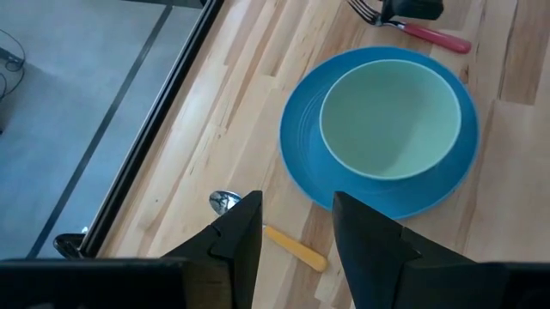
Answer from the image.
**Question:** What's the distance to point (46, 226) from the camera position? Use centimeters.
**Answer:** It's roughly 179.2 centimeters from the lens.

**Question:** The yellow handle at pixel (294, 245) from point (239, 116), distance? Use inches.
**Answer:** Around 9.1 inches.

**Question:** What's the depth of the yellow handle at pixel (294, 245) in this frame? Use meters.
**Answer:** 0.374 meters or so.

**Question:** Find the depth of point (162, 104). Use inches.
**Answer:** Maybe 20.6 inches.

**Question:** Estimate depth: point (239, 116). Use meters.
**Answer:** Maybe 0.476 meters.

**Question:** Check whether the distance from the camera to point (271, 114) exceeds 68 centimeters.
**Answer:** no

